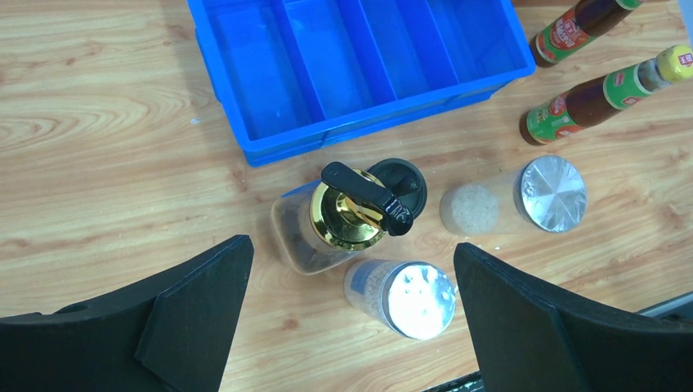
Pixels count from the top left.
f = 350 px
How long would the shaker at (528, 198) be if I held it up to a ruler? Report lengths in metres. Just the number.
0.156

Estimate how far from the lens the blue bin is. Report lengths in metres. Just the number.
0.433

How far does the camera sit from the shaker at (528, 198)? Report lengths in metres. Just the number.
0.298

